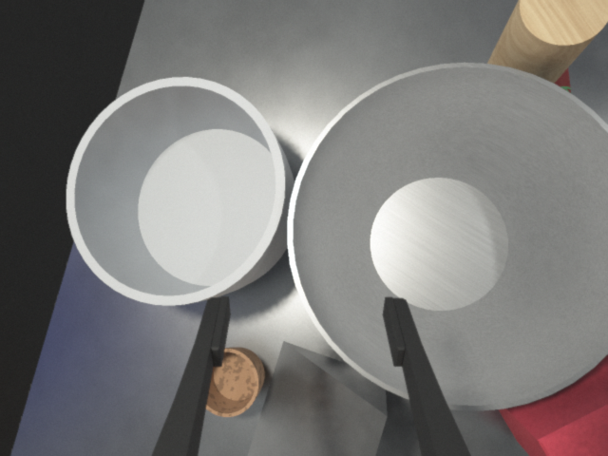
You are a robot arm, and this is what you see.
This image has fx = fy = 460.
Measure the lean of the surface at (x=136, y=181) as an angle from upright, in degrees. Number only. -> 7
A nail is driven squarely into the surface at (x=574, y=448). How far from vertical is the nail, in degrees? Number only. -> 0
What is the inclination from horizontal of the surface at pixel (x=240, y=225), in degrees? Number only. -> 0
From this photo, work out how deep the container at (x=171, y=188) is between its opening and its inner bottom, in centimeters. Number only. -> 5.0
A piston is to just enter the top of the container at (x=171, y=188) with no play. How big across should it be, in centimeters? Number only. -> 9.3
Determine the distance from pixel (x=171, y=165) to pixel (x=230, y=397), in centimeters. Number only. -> 12.9
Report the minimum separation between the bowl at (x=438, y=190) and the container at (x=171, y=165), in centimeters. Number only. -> 0.5
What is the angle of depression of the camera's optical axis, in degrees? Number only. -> 79
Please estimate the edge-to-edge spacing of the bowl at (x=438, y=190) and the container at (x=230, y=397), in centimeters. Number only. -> 5.2
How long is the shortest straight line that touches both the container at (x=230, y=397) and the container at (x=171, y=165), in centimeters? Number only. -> 2.6
